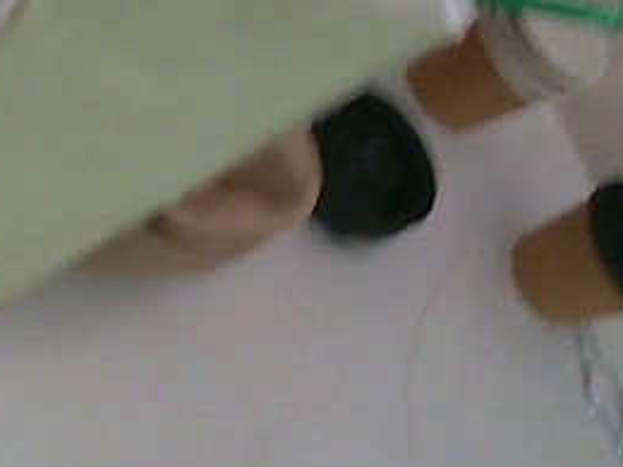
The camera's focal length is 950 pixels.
[INFO] the point at [140, 300] observed depth: 45.9 centimeters
[INFO] the black-lidded brown kraft-paper cup near [595, 257] camera depth: 59.1 centimeters
[INFO] the black-lidded brown kraft-paper cup near [595, 257] / the point at [75, 125] distance: 44.0 centimeters
[INFO] the point at [75, 125] depth from viewpoint: 21.7 centimeters
[INFO] farther item, the point at [475, 176] vs the point at [104, 214]: the point at [475, 176]
[INFO] proximity winner the point at [63, 1] vs the point at [295, 317]: the point at [63, 1]
[INFO] the point at [475, 176] ↔ the point at [212, 307] distance: 26.9 centimeters
